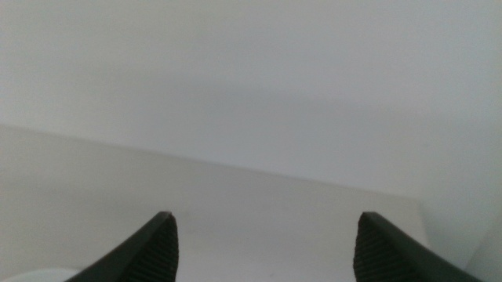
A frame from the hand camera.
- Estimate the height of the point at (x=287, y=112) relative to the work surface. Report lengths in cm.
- 11.6 centimeters
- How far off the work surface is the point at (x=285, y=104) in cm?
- 12.9 centimeters
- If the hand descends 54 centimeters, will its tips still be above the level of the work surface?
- no
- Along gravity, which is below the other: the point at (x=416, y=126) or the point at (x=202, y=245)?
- the point at (x=202, y=245)
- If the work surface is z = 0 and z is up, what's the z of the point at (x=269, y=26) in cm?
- 25.5 centimeters
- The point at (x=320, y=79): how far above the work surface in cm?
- 18.4 centimeters
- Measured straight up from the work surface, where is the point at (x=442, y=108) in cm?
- 16.5 centimeters
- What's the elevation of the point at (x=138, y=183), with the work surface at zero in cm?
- 0.0 centimeters
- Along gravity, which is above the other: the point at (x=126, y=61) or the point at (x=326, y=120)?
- the point at (x=126, y=61)
